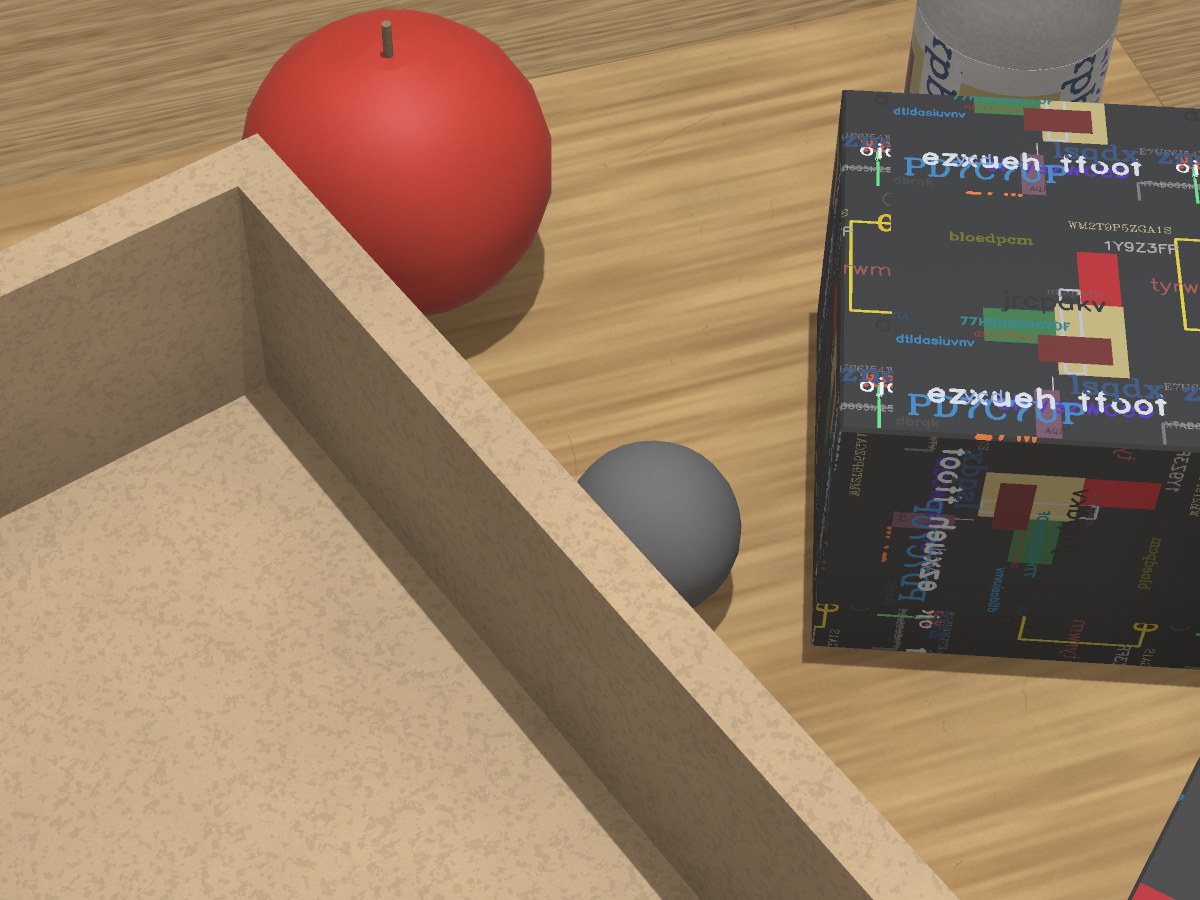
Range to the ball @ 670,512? 562 mm
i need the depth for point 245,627 585 mm
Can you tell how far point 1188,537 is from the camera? 544 mm
